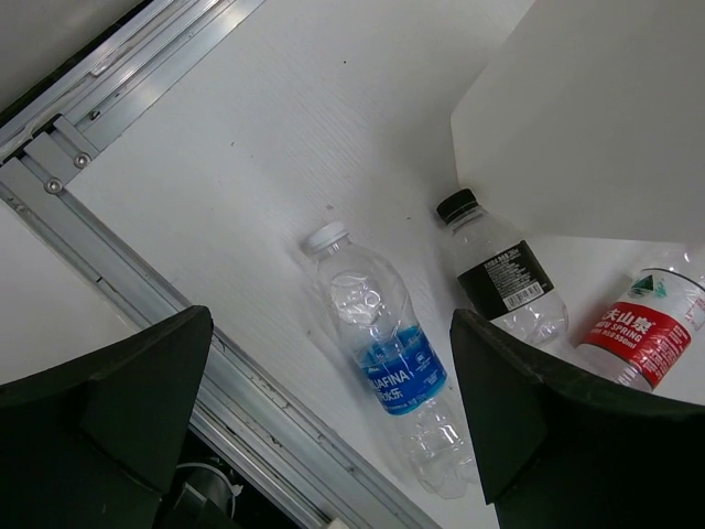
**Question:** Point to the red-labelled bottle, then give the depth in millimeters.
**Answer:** (x=644, y=325), 345 mm

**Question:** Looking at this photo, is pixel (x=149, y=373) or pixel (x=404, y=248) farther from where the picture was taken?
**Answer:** Farther: pixel (x=404, y=248)

